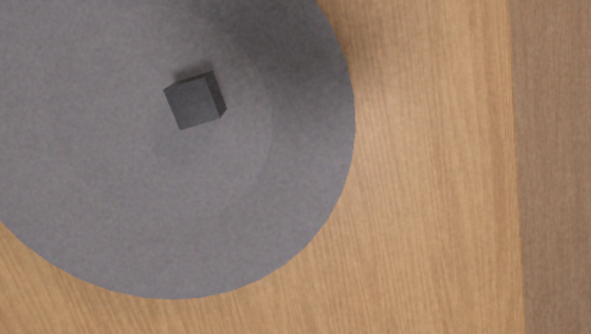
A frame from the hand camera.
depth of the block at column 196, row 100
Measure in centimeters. 27.3 cm
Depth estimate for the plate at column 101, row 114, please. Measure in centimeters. 30.5 cm
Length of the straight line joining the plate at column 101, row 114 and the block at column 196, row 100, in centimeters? 7.5 cm
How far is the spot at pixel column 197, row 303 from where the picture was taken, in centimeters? 35.9 cm
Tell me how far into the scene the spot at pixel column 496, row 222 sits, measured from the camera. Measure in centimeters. 32.8 cm
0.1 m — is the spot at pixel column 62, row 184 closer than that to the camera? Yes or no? No
